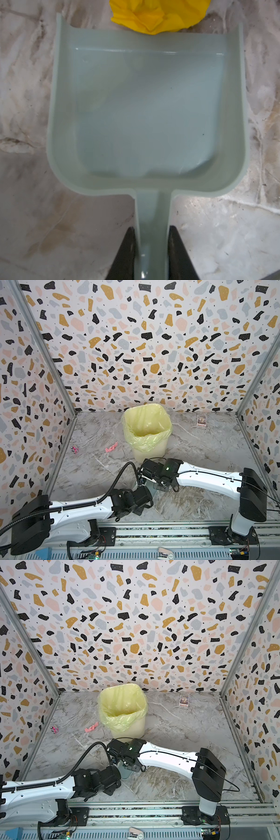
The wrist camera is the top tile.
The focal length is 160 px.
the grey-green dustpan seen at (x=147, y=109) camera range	122 mm.
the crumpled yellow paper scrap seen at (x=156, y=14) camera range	116 mm.
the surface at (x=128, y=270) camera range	63 mm.
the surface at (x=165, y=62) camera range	124 mm.
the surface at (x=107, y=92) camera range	125 mm.
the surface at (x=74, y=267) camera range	124 mm.
